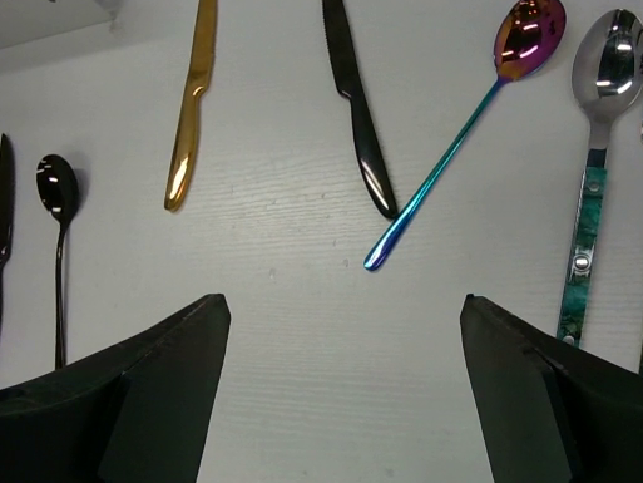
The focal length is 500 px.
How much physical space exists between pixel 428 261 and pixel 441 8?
0.18m

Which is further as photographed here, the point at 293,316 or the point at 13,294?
the point at 13,294

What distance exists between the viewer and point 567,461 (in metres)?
0.08

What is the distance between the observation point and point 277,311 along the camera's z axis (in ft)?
1.11

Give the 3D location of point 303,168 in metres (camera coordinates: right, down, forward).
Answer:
(-0.012, -0.052, 0.352)

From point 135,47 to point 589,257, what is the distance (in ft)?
1.27

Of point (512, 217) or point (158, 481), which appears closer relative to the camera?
point (158, 481)

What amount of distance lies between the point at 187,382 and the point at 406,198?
23.5 centimetres

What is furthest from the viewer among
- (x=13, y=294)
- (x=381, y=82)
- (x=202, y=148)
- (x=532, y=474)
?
(x=13, y=294)

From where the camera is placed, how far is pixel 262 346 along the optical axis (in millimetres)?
336

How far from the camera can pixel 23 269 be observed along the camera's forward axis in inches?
16.25

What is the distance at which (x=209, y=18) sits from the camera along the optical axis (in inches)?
15.90

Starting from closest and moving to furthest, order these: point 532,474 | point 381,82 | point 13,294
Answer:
point 532,474, point 381,82, point 13,294

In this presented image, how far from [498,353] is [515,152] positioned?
23.1 cm

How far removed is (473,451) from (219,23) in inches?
14.35

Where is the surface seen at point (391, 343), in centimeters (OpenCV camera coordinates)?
(4.4, 6.4, 31.0)

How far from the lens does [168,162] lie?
1.278ft

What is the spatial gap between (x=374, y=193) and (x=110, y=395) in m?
0.26

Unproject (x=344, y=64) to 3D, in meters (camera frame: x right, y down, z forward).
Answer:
(0.016, -0.128, 0.355)

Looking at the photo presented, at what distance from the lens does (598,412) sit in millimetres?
66

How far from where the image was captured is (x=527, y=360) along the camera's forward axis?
9.2 cm

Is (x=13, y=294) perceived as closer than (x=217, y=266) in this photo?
No

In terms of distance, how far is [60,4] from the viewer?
0.41 m
